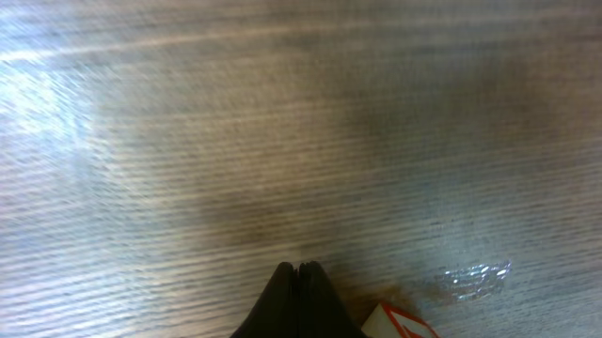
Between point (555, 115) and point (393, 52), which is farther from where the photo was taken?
point (555, 115)

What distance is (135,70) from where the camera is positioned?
0.274ft

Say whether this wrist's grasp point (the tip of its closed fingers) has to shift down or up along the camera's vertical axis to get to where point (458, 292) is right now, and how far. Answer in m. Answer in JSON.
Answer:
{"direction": "down", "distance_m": 0.020}

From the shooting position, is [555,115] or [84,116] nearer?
[84,116]

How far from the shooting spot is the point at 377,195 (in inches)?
4.36

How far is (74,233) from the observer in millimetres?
91

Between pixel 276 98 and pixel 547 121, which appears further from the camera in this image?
pixel 547 121

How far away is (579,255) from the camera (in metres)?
0.145

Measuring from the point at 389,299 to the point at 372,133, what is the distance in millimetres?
70

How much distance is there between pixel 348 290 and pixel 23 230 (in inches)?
4.26

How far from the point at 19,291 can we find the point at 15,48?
0.071 meters

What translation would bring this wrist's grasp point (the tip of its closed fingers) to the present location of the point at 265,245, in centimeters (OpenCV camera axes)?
(-1.2, -0.7, 1.1)

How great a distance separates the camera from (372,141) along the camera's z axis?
0.105 metres

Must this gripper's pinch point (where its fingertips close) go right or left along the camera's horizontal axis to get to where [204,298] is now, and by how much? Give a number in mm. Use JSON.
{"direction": "left", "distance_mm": 33}

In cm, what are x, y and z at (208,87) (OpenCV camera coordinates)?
(-2.7, -2.4, 8.9)

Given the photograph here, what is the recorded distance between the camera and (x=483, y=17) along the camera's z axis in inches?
4.00

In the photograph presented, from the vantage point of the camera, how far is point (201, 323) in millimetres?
109

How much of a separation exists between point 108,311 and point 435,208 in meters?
0.121

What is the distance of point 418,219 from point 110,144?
0.108 meters

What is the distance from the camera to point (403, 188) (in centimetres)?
11.2

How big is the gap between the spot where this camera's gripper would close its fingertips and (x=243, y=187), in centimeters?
3.4

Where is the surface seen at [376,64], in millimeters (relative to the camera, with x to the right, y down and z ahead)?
(24, -34, 98)

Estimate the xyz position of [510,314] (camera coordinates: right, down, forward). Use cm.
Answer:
(10.0, 6.9, 14.5)

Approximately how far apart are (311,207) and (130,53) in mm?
71

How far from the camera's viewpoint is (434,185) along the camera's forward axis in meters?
0.115
